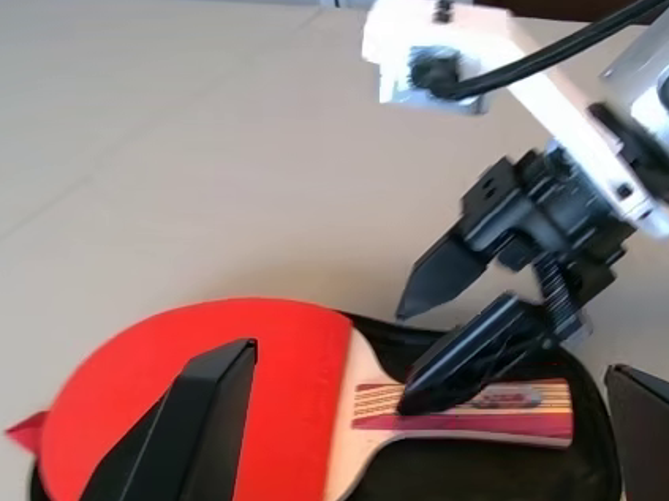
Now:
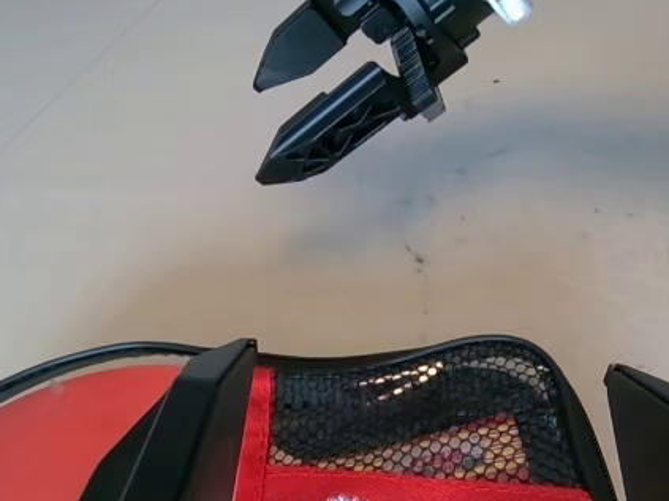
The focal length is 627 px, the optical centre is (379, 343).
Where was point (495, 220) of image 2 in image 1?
hidden
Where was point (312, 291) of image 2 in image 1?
hidden
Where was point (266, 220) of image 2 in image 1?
[381, 208]
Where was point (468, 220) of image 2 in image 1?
hidden
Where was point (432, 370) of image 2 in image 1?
hidden
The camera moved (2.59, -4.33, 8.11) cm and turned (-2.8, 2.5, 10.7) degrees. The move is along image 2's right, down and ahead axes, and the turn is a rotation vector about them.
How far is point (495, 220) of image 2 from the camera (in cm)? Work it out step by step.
Same point in image 1: hidden, so can't triangulate
Depth by eye ≈ 32.1 cm
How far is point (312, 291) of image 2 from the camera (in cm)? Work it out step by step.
Same point in image 1: hidden, so can't triangulate
Depth by eye ≈ 31.1 cm
